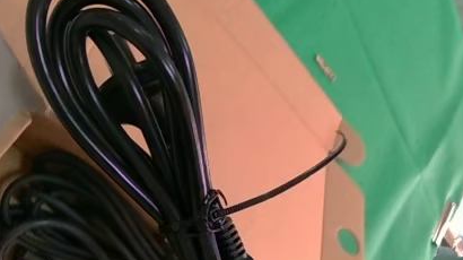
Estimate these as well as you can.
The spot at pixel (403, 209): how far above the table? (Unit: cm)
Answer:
Around 0.0 cm.
